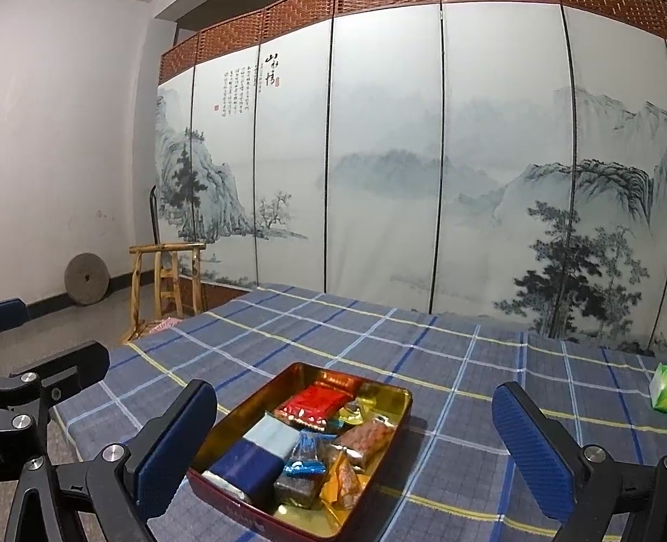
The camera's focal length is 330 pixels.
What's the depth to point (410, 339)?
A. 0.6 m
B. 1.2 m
A
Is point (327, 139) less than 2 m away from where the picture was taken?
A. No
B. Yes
B
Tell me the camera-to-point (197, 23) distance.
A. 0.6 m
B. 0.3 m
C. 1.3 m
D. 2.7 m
D
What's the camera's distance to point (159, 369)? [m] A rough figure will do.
0.5 m
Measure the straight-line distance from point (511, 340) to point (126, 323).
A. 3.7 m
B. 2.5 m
B
